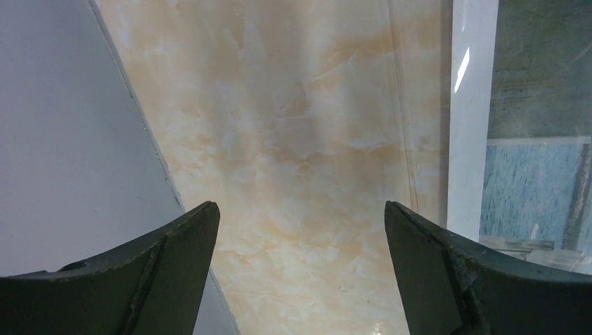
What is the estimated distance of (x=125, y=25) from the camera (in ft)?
0.54

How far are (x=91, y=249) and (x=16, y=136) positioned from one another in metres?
0.08

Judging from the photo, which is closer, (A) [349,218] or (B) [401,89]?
(B) [401,89]

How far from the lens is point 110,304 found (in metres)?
0.06

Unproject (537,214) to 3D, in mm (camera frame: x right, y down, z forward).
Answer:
(104, 21, 132)

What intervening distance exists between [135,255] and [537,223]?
0.16 meters

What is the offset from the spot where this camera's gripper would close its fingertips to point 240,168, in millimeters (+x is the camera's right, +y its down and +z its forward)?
(-36, -19, 30)

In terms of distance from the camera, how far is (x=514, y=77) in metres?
0.11

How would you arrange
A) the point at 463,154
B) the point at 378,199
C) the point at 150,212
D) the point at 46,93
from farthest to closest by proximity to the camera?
the point at 150,212
the point at 46,93
the point at 378,199
the point at 463,154

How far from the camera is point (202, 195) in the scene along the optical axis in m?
0.20

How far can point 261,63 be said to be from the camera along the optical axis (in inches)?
5.76

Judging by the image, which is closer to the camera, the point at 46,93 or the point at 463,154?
the point at 463,154

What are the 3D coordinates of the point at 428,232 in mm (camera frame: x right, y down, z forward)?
(42, 22, 99)

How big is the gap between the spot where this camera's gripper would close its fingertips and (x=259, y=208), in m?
0.05

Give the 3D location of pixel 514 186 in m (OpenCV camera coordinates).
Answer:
(0.093, 0.008, 0.130)

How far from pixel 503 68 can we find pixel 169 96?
16.5 centimetres

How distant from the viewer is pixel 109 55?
179 mm

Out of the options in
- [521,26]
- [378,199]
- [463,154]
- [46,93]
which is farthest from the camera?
[46,93]

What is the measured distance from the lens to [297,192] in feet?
0.57

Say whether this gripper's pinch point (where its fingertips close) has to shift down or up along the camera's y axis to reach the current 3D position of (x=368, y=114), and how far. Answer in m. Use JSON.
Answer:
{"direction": "up", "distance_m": 0.044}

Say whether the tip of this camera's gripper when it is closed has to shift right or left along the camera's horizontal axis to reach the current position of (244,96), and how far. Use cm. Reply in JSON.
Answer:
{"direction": "left", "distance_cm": 2.9}

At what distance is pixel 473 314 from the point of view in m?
0.07

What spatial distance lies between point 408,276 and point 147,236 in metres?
0.09

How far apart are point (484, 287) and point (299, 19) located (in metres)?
0.12

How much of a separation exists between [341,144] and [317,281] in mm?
101

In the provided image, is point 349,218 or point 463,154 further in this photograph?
point 349,218

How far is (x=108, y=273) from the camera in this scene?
6.3 cm
